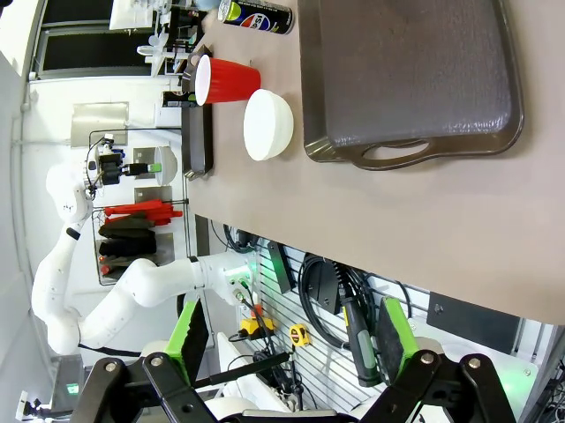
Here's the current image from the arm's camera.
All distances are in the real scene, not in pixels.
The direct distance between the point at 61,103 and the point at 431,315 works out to 4.35 m.
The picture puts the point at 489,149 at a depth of 0.21 m.
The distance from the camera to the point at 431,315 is 0.44 m.
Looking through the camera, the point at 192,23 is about 2.83 m away.
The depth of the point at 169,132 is 3.91 m.
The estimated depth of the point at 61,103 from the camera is 3.12 m.
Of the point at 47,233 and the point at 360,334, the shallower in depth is the point at 360,334.
